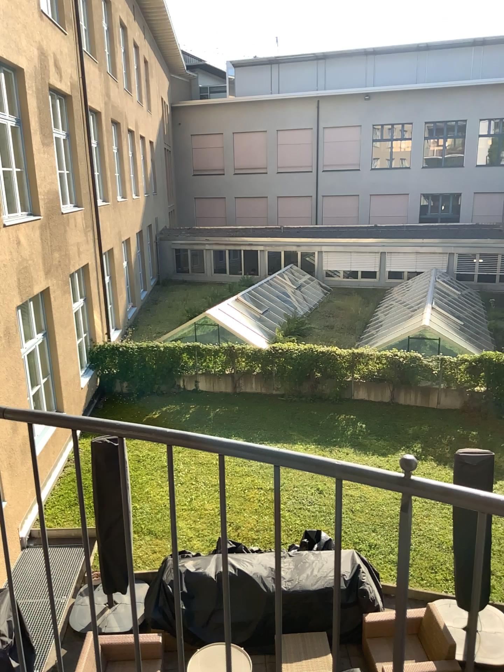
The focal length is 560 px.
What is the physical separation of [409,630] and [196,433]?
57 cm

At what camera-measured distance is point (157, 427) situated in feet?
4.20

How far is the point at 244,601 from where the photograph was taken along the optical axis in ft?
4.02

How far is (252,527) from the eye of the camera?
1.22 meters

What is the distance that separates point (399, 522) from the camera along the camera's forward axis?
1.02 meters

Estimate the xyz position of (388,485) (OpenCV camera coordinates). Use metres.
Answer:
(0.25, 0.28, 1.02)

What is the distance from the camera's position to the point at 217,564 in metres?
1.25

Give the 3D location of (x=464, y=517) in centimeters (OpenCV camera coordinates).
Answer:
(36, 31, 94)

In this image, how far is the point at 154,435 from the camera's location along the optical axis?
4.01 feet

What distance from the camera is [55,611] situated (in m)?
1.44

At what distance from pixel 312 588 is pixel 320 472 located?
0.92 ft

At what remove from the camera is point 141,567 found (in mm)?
1349

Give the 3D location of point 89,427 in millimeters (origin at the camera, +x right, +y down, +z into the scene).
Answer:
(-377, 216, 1285)

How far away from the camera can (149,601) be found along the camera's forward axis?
52.2 inches

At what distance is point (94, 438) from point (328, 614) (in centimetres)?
64

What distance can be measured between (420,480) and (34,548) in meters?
1.06
